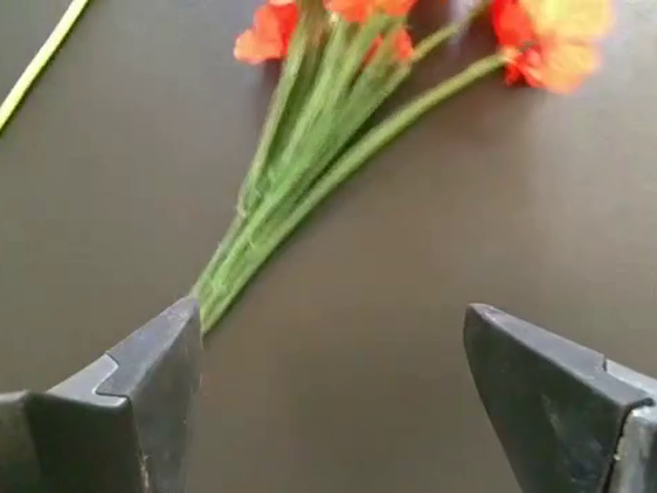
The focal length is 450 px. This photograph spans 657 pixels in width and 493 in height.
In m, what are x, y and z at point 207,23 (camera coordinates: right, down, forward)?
(-0.056, -0.104, 0.205)

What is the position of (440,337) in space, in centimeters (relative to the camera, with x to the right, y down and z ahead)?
(3.9, 3.2, 15.6)

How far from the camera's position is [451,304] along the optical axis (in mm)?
157

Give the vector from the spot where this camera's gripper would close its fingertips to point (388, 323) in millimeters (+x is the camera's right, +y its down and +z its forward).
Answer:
(14, 9, 52)

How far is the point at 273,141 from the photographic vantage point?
16.8cm

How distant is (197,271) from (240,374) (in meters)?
0.045

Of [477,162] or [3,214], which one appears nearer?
[477,162]

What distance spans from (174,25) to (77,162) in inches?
3.15

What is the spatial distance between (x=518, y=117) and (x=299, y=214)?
88 mm

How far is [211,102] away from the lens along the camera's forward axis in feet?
0.641

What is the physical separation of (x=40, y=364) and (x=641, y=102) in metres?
0.259

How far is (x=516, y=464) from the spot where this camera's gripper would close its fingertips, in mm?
44

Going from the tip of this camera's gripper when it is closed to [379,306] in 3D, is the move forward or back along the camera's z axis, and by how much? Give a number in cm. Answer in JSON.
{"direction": "forward", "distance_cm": 5.4}

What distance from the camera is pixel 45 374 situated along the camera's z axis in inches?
7.42

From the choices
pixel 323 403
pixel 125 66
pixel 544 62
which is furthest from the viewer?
pixel 125 66

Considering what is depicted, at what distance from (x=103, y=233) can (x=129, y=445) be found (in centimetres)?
15.7

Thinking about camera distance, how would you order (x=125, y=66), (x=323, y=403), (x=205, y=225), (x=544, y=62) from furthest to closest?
(x=125, y=66) > (x=205, y=225) > (x=323, y=403) > (x=544, y=62)

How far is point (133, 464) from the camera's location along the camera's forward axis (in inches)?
2.45

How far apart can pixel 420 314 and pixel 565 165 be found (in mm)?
73

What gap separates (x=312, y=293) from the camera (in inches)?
6.67

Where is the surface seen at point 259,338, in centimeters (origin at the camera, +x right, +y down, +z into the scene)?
(-2.7, 3.6, 17.1)

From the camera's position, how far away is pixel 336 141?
160 mm

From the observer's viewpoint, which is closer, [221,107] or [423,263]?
[423,263]

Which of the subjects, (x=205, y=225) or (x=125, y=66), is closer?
(x=205, y=225)

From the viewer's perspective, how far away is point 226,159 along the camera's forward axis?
18.8 centimetres

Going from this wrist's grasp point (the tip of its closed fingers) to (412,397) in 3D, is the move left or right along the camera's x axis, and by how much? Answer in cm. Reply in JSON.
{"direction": "right", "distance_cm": 2.1}

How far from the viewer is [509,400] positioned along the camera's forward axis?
0.298ft
